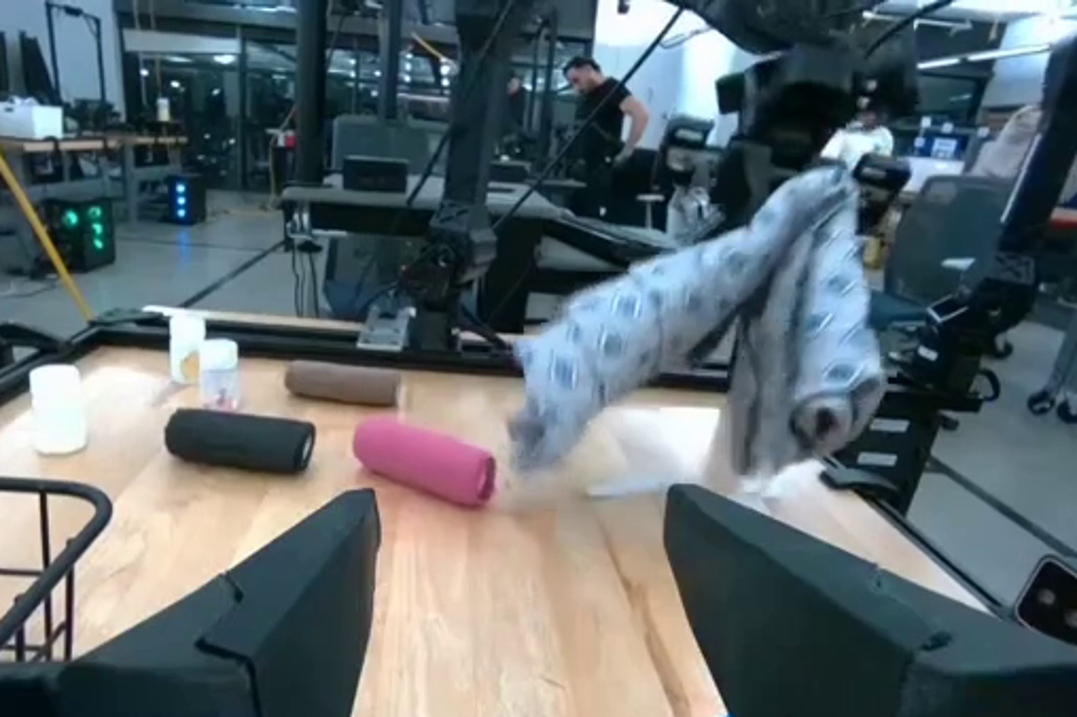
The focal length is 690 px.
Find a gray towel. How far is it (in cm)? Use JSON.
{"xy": [768, 278], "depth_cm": 45.3}
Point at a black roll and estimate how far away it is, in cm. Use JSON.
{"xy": [217, 438], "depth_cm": 50.0}
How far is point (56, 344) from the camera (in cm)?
67.2
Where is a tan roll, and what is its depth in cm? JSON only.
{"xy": [359, 385], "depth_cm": 64.6}
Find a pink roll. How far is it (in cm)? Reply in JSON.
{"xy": [425, 459], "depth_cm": 48.8}
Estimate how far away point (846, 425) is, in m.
0.40
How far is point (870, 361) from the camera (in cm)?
39.7
